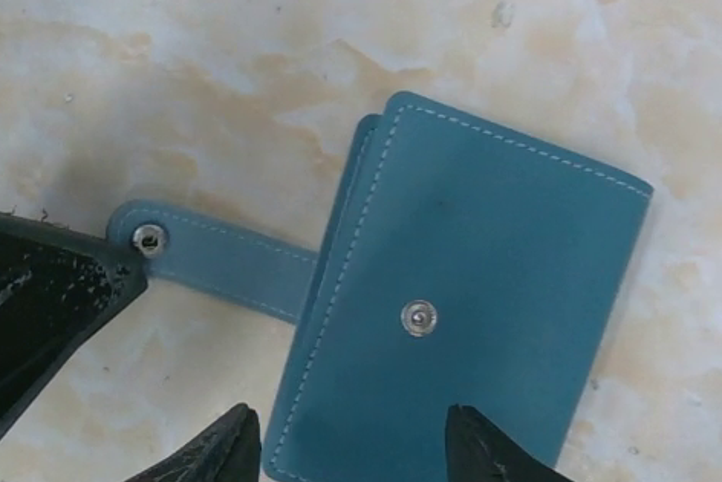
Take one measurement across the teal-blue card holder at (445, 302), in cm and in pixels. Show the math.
True size ~ 13.5 cm
Opposite edges: (124, 206), (587, 376)
Apparent size = sqrt((587 - 124)**2 + (376 - 206)**2) = 493 px
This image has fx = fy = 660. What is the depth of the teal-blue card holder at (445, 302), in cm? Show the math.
Depth = focal length * true size / apparent size = 660 * 13.5 / 493 = 18.1 cm
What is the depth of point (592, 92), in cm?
18.1
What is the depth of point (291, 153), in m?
0.186
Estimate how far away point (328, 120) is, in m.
0.185
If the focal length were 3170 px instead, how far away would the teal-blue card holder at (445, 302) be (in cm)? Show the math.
Depth = focal length * true size / apparent size = 3170 * 13.5 / 493 = 86.8 cm
